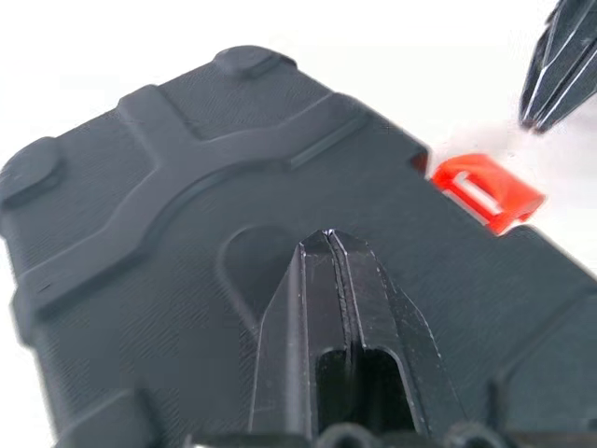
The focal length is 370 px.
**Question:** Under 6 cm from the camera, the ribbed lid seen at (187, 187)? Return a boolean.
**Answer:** false

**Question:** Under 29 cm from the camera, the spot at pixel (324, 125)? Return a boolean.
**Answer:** true

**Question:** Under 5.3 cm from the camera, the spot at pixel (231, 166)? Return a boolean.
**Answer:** false

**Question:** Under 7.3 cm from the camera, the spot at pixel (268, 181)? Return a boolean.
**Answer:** false

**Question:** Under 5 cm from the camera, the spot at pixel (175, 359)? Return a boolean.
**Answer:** false

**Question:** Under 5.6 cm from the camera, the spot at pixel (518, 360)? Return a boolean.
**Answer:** false

